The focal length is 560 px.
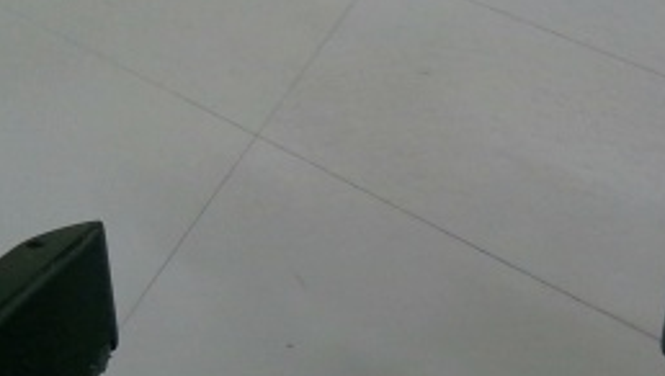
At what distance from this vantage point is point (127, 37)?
0.767 feet

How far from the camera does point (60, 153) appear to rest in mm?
214

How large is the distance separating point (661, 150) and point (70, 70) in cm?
22.6

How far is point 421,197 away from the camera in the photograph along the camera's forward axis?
0.196 meters

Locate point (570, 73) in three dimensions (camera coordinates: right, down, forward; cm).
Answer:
(8.9, -4.3, 21.1)

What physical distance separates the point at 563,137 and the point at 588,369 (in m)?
0.080

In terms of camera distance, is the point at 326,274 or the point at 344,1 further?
the point at 344,1

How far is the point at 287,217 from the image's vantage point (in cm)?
19.6

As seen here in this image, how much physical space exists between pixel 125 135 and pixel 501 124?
0.141 meters

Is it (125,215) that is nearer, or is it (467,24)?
(125,215)

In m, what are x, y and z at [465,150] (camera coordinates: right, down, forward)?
(0.048, -0.013, 0.201)

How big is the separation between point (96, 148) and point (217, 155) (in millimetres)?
48

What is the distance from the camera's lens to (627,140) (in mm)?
198

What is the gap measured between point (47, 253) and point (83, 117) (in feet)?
0.510

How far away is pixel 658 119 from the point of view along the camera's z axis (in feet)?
0.656

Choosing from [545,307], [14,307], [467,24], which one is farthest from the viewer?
[467,24]

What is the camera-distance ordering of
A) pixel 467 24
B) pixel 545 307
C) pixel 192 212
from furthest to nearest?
pixel 467 24
pixel 192 212
pixel 545 307

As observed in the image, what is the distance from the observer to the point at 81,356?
81 mm

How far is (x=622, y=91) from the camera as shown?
206 mm

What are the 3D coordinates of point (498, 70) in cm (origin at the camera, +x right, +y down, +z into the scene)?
(6.3, -4.4, 21.4)

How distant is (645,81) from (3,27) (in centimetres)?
26.0

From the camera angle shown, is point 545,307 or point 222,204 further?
point 222,204

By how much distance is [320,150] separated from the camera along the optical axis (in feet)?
0.676
